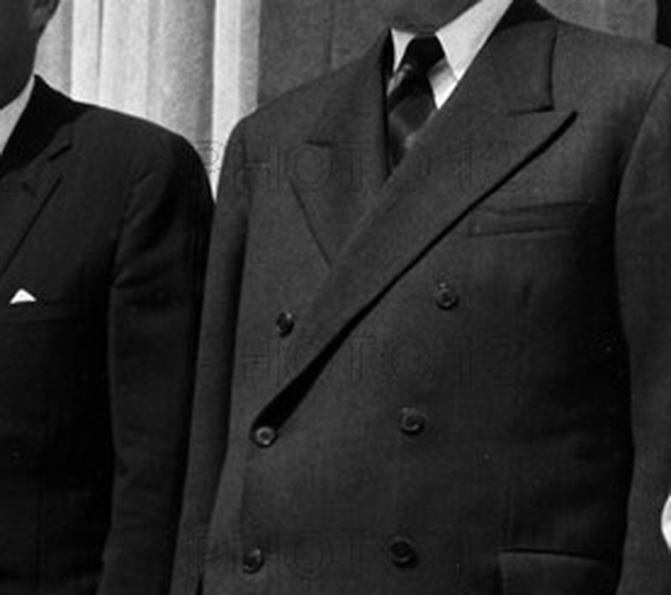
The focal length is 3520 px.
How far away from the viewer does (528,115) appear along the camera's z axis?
4.59 m

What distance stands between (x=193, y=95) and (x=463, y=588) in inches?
124

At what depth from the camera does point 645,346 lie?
14.4 feet

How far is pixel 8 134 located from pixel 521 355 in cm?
108

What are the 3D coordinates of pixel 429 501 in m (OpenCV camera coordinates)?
(0.12, 0.25, 4.37)

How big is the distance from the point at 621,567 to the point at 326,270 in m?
0.55

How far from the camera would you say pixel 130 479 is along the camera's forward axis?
484 centimetres

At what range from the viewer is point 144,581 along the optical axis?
4792 mm

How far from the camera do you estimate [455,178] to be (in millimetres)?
4550

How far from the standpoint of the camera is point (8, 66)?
5205 mm

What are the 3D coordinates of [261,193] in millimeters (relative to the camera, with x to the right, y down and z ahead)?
(-100, -140, 4740)

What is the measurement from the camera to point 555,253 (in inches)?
176

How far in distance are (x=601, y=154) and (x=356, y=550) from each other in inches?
23.8

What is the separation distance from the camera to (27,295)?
4.96m

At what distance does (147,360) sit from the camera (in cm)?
490

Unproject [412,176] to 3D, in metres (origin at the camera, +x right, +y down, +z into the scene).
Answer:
(0.10, -0.16, 4.57)

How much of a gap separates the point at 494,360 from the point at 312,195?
388mm

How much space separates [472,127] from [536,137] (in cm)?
9
